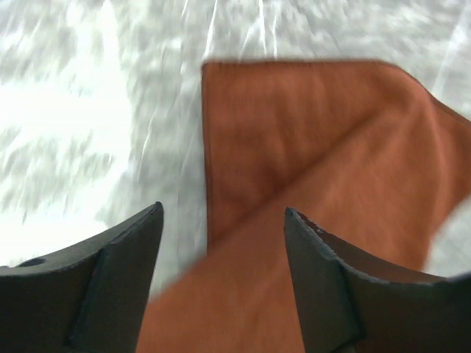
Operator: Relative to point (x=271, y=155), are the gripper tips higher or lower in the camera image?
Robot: lower
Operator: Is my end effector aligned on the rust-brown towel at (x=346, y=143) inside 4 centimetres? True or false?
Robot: false
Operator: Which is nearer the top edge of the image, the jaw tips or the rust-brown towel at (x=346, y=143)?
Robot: the rust-brown towel at (x=346, y=143)
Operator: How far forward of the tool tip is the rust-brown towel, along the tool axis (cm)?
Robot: 8.4 centimetres
